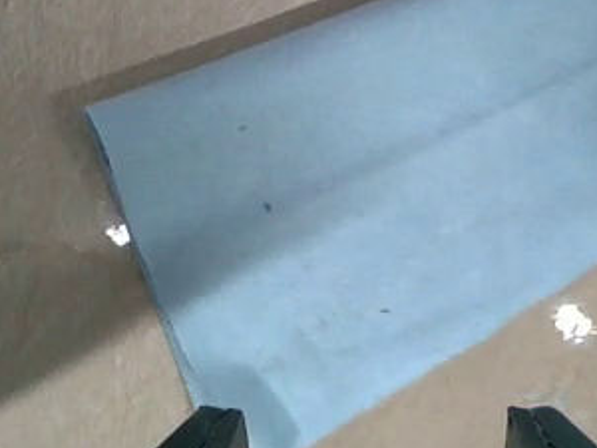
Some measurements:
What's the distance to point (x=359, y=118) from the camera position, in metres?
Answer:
0.121 metres
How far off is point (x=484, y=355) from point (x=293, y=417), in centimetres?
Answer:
4.3 centimetres
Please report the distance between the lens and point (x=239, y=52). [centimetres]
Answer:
10.8 centimetres
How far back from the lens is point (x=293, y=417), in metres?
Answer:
0.135 metres
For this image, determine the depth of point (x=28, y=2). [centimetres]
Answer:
9.6 centimetres
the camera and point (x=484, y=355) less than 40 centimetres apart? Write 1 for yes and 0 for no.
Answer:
1
